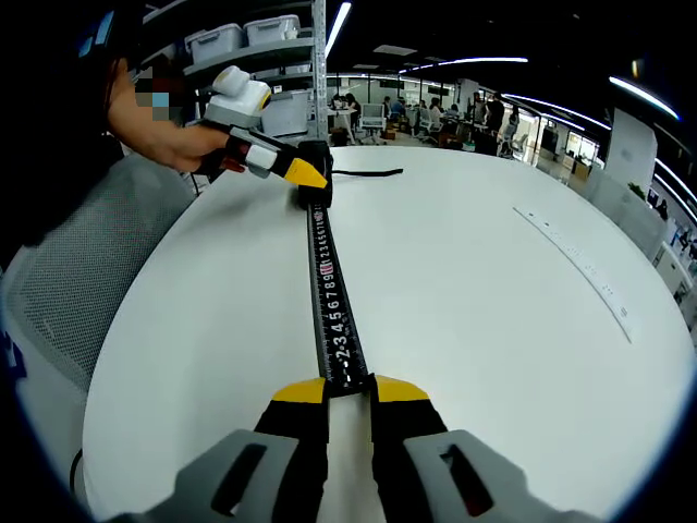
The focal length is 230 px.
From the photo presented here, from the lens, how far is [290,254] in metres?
0.22

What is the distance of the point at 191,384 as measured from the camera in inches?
4.57

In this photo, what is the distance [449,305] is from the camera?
0.559 ft

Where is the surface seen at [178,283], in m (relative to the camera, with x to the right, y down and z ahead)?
(-0.182, 0.015, 0.190)

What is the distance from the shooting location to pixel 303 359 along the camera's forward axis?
0.14m

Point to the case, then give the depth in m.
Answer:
(317,153), 0.261 m

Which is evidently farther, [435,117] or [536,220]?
[435,117]

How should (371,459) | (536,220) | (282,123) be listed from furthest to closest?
(282,123)
(536,220)
(371,459)

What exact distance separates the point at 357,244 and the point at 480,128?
5.22m

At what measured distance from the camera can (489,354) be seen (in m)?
0.13

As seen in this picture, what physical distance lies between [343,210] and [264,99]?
0.18m

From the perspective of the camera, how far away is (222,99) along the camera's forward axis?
0.18 m

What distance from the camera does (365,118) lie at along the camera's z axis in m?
3.44

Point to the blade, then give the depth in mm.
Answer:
(332, 288), 175 mm

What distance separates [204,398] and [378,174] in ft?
1.33

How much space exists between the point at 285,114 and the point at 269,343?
50.01 inches

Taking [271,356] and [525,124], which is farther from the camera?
[525,124]

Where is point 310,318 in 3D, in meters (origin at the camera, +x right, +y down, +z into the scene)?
(-0.030, 0.036, 0.164)

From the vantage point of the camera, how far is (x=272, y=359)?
0.453ft
